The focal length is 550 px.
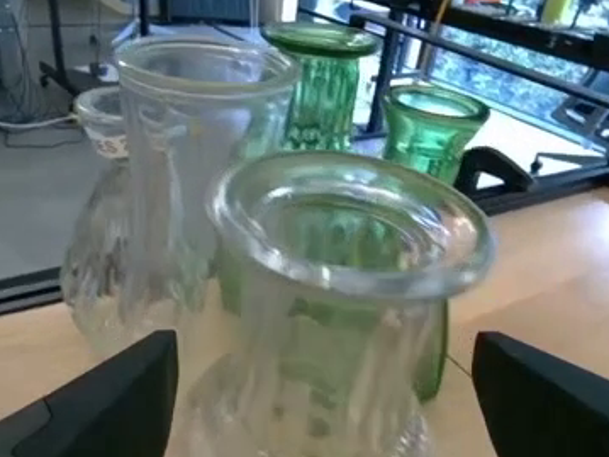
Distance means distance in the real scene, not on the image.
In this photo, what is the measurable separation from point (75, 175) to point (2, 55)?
0.981m

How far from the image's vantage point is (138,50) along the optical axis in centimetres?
14.6

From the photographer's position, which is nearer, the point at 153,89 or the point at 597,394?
the point at 597,394

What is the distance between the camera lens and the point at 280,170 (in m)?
0.108

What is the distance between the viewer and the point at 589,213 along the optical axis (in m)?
0.544

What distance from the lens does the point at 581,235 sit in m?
0.502

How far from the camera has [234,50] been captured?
152mm

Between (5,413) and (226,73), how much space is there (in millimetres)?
156

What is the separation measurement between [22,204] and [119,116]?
79.75 inches

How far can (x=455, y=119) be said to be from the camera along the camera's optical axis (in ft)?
0.589

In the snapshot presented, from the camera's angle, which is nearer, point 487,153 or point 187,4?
point 487,153

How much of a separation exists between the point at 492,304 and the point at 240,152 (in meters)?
0.298

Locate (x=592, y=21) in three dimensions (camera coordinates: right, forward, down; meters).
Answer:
(1.040, 2.081, -0.748)

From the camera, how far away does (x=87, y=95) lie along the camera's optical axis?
198 mm

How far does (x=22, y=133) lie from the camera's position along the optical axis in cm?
248.3

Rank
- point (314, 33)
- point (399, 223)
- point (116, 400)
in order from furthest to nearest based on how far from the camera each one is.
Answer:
point (314, 33), point (399, 223), point (116, 400)

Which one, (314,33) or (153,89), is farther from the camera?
(314,33)

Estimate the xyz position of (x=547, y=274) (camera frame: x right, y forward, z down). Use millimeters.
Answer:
(188, 437, 36)

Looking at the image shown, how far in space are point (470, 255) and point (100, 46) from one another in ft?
11.717

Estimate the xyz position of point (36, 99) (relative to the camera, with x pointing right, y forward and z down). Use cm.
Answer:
(-139.5, 280.2, -67.0)

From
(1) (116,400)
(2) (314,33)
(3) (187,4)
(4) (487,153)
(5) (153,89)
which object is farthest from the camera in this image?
(3) (187,4)

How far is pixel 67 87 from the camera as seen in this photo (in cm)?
278.1

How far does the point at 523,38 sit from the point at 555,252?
1.635 meters
